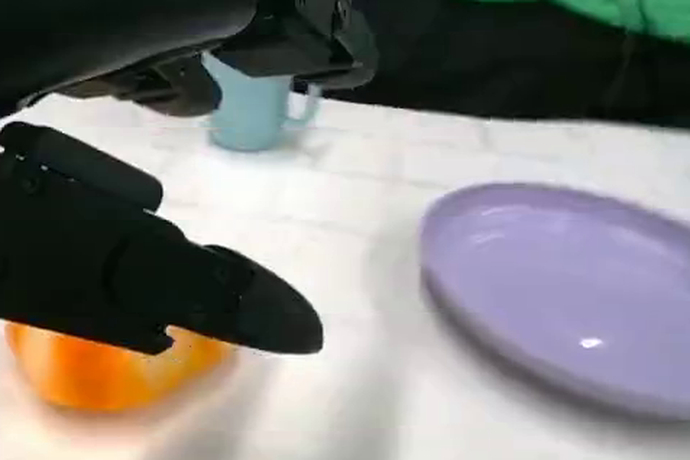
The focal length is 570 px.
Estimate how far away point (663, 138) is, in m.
0.60
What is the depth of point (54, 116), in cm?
55.3
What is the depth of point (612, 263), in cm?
36.4
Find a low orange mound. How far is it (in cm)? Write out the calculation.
Position in the image: (74, 372)
Endpoints: (19, 365), (203, 371)
Size in pixels = √((203 − 19)² + (371 − 365)²) = 184 px
Physical size ≈ 8.0 cm
Depth = focal length × physical size / size in pixels = 570 × 8.0 / 184 = 24.8 cm
